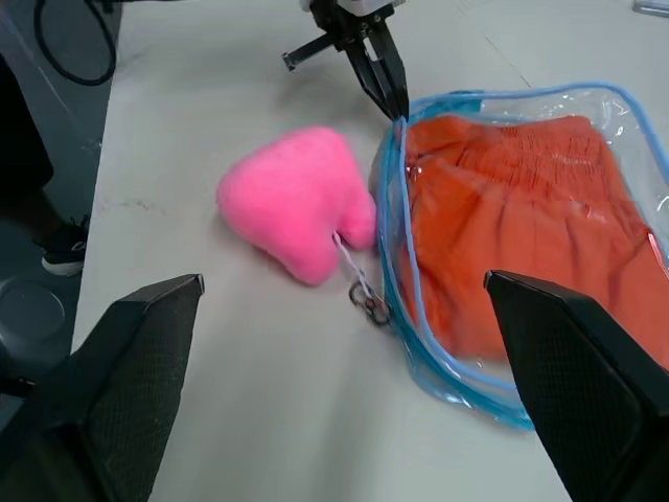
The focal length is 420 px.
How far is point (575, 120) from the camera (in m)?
0.330
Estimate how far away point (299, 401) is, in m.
0.212
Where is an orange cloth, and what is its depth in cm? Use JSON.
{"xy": [528, 199], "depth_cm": 27.4}
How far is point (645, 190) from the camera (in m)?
0.295
